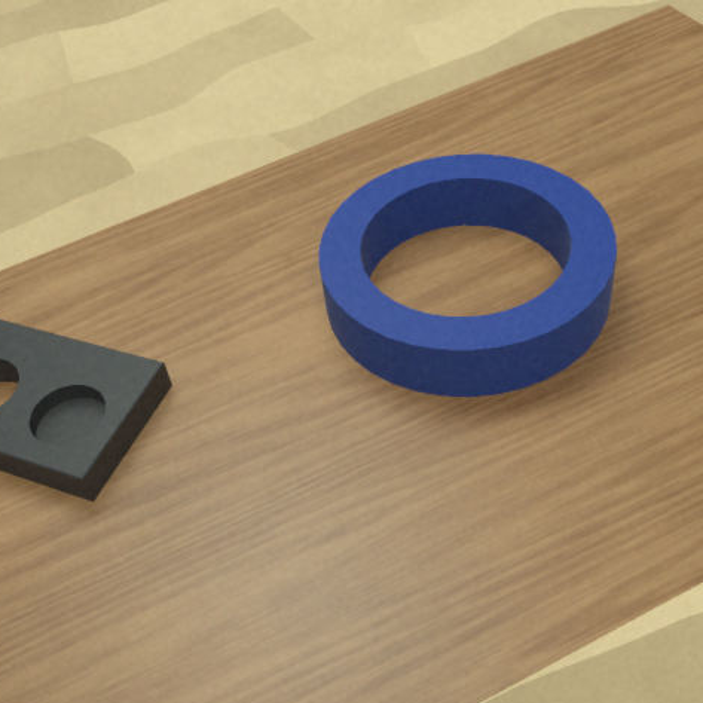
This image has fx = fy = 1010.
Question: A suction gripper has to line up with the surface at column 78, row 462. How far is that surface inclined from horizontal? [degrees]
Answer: ~0°

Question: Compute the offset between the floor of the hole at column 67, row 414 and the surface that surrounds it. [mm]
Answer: ~7 millimeters

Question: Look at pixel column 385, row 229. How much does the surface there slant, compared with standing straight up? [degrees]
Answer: ~0°

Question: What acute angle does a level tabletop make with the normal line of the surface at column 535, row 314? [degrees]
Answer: ~90°

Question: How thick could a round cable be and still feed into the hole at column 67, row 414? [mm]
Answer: ~27 millimeters

